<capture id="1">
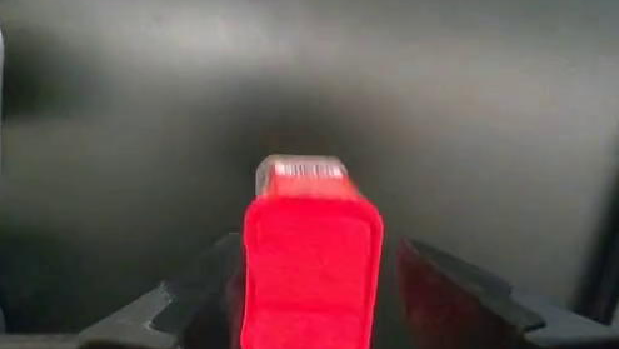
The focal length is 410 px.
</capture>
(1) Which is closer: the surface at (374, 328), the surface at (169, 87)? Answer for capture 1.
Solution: Weighing the surface at (374, 328) against the surface at (169, 87) for camera distance, the nearer is the surface at (169, 87).
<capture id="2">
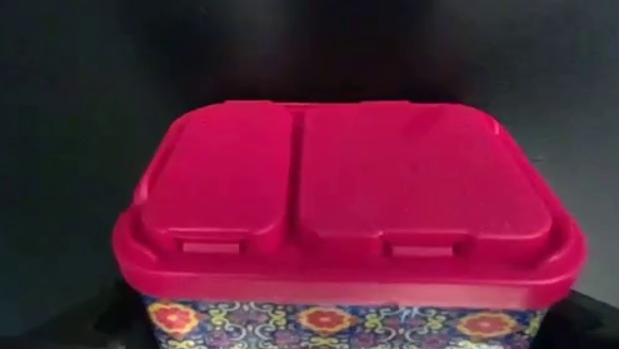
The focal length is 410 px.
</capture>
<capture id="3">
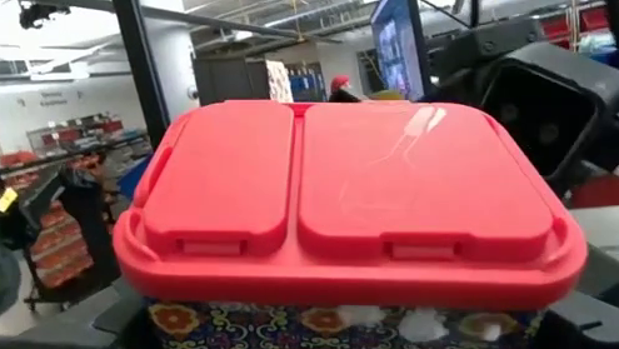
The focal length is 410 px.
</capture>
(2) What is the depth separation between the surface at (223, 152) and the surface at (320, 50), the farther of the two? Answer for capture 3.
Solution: From the viewpoint, the surface at (320, 50) is farther than the surface at (223, 152) by approximately 190.5 inches.
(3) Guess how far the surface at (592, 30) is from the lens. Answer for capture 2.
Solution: The range from the camera to the surface at (592, 30) is 2.9 inches.
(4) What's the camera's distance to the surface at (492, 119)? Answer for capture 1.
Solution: Looking through the camera, the surface at (492, 119) is about 8.5 inches away.
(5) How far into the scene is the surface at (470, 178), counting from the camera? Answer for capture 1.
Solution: Looking through the camera, the surface at (470, 178) is about 8.8 inches away.
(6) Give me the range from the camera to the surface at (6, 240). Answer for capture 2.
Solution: The distance between the lens and the surface at (6, 240) is 4.5 inches.
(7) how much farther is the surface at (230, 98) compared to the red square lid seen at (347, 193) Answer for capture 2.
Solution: The distance from the camera to the surface at (230, 98) exceeds that to the red square lid seen at (347, 193) by 0.9 inches.
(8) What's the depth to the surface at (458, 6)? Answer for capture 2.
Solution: The z-distance from the camera to the surface at (458, 6) is 2.9 inches.
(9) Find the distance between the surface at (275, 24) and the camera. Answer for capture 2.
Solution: The estimated depth of the surface at (275, 24) from the camera is 3.0 inches.
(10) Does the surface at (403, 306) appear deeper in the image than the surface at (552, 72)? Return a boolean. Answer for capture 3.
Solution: False
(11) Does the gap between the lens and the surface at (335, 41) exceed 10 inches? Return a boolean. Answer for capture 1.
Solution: False
